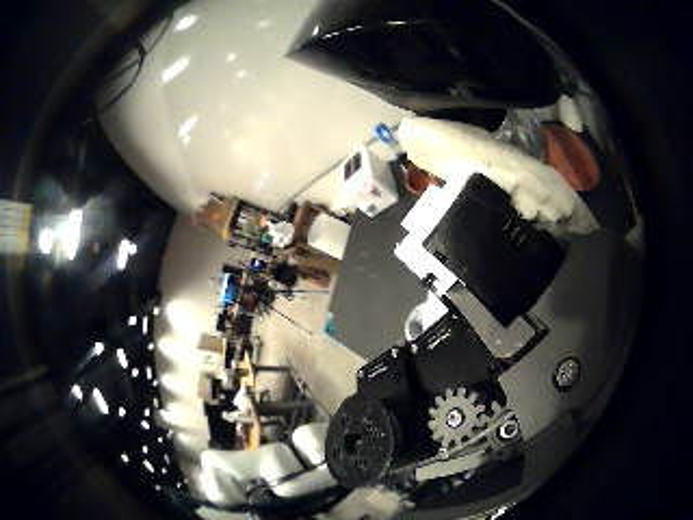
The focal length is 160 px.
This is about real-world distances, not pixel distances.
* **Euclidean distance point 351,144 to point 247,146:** 0.75 m
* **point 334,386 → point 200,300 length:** 5.45 m
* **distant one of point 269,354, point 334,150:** point 269,354
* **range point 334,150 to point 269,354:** 3.81 m
